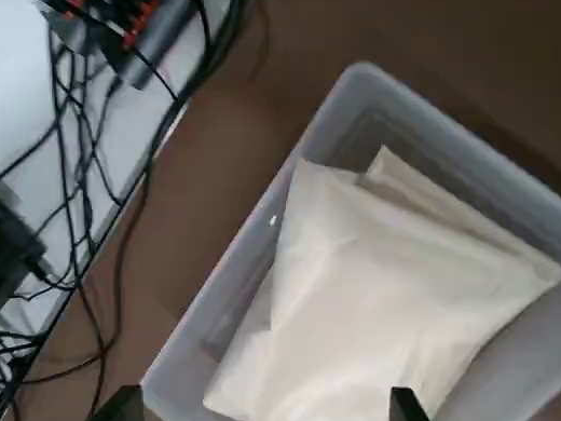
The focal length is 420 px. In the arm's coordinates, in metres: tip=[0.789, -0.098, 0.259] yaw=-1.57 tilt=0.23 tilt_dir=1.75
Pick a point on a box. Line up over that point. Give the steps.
Box: pixel (370, 111)
Going straight down, the gripper lands at: (337, 285)
Error right in the image ≈ 0.017 m
Error up in the image ≈ 0.141 m
Image right, in the arm's axes = (cos(yaw), sin(yaw)) = (cos(-1.57), sin(-1.57)) = (0.001, -1.000)
Image up, in the arm's axes = (-sin(yaw), cos(yaw)) = (1.000, 0.001)
Move = error right × image right + error up × image up = 0.017 × (0.001, -1.000) + 0.141 × (1.000, 0.001) = (0.141, -0.017) m
Goal = tip + move = (0.789, -0.098) + (0.141, -0.017) = (0.930, -0.115) m
Length of the move = √(0.141² + (-0.017)²) = 0.142 m
Already lined up (within 0.02 m)? 0.142 ≥ 0.02, so no
